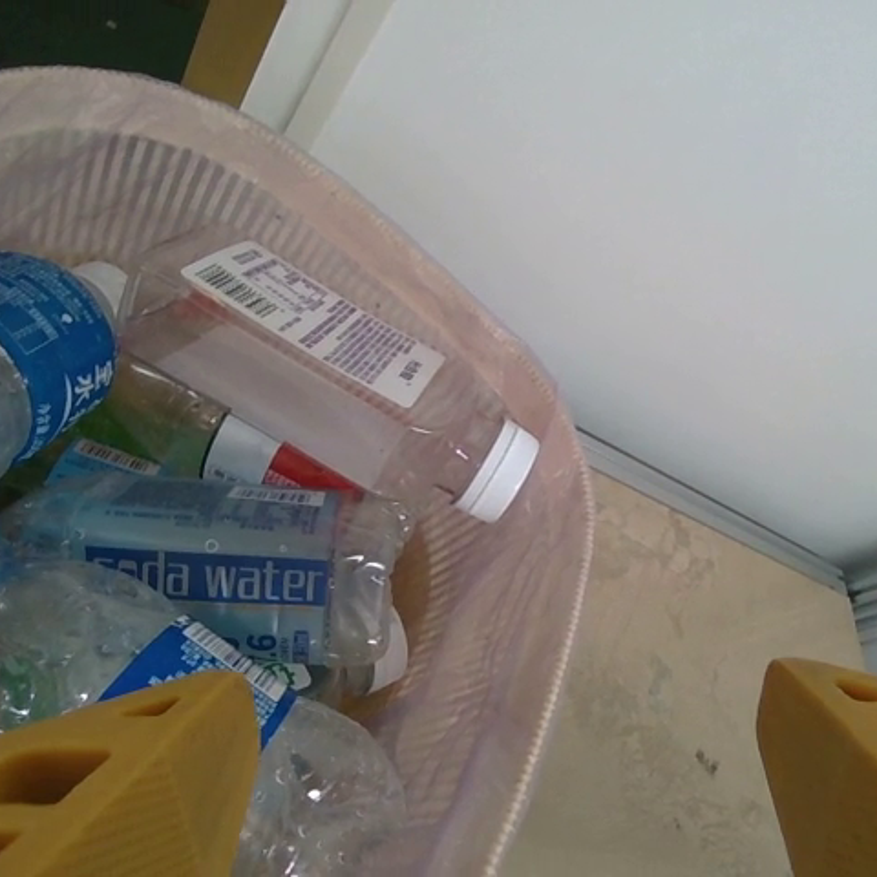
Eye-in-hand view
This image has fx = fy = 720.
Would a leftward sideways sweep of the gripper, in the camera's view, be the direction that could clip the barcode sticker located at x=331, y=359? -> yes
In a left-right mirrored copy of the photo, which side of the pink liner located at x=549, y=550 is the barcode sticker located at x=331, y=359 on, left or right? -> right
